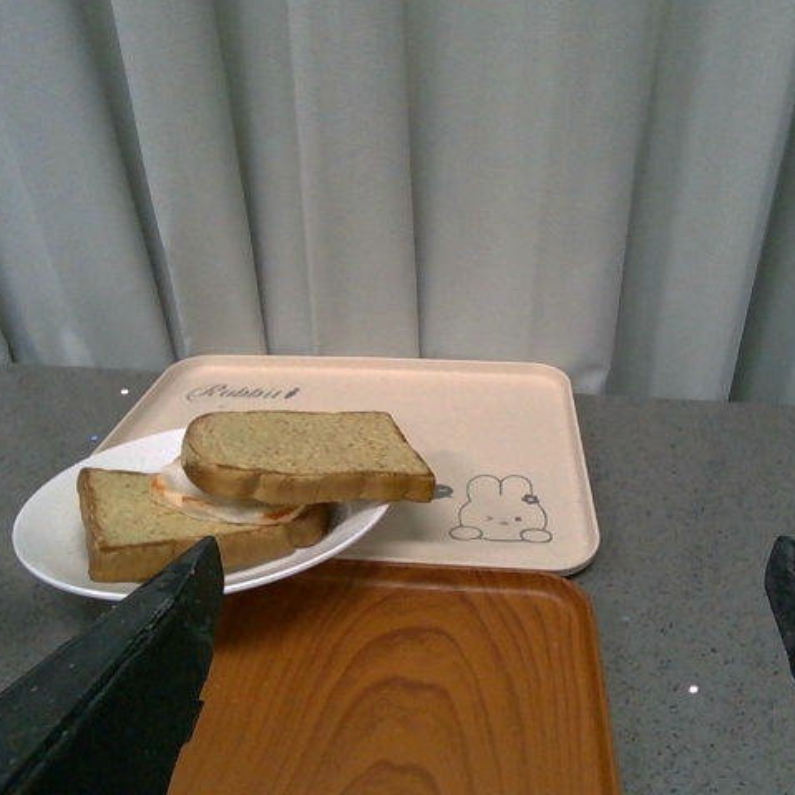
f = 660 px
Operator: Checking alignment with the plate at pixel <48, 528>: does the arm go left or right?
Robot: Hmm, left.
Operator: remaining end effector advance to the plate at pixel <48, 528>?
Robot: Something like 9.0 inches.
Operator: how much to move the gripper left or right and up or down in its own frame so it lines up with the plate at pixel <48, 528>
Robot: Move 9.3 inches to the left and 7.6 inches down.
